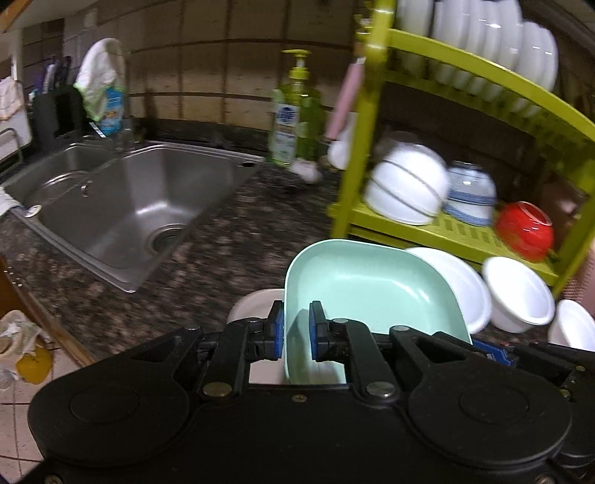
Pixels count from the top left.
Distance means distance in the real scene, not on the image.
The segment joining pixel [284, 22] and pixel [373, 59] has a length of 41.0 cm.
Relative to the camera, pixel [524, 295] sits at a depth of 30.5 cm.
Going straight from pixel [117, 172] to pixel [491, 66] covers 80.2 cm.
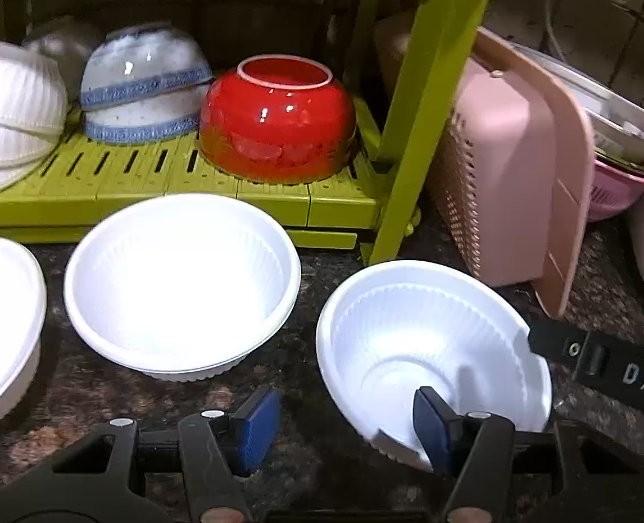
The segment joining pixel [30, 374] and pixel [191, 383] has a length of 9.4 cm.
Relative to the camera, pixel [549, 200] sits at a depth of 24.0 cm.
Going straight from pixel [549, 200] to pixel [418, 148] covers 9.3 cm.
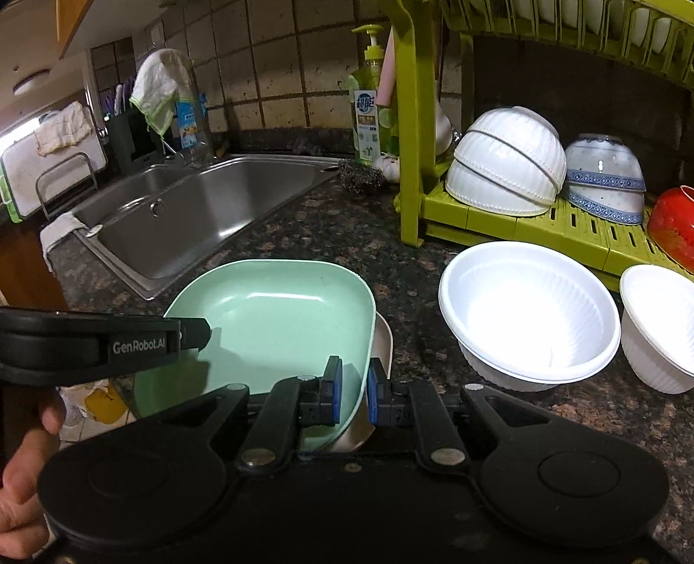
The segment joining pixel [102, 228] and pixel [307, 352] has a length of 62.4 cm.
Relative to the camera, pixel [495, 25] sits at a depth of 22.2 cm.
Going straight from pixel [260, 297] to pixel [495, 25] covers 33.4 cm.
